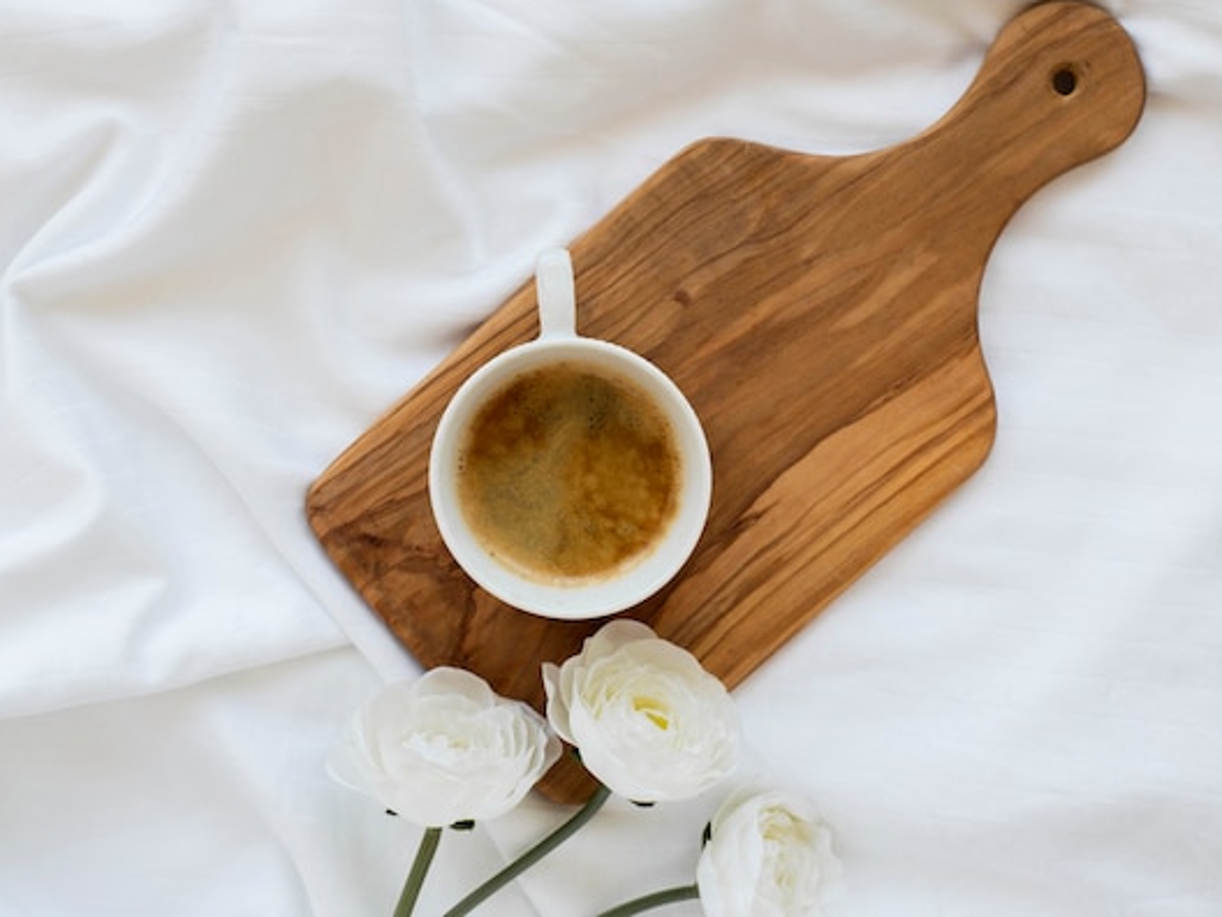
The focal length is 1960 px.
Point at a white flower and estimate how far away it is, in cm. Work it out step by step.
Position in the image: (445, 749)
Opposite edges: (332, 756), (561, 749)
Apparent span = √((561 - 332)² + (756 - 749)²) = 229 px
Actual span ≈ 6.6 cm
Depth = focal length × actual span / apparent span = 1960 × 6.6 / 229 = 56.5 cm
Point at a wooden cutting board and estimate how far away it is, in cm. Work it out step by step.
Position in the image: (767, 362)
Opposite edges: (413, 647), (1135, 63)
Apparent span = √((1135 - 413)² + (647 - 63)²) = 929 px
Actual span ≈ 28.9 cm
Depth = focal length × actual span / apparent span = 1960 × 28.9 / 929 = 61.0 cm
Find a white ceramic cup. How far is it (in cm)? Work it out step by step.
Position in the image: (600, 362)
Opposite edges: (549, 251), (586, 617)
Apparent span = √((586 - 549)² + (617 - 251)²) = 368 px
Actual span ≈ 11.0 cm
Depth = focal length × actual span / apparent span = 1960 × 11.0 / 368 = 58.6 cm
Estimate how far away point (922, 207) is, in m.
0.61
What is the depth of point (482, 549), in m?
0.59
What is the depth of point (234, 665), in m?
0.60
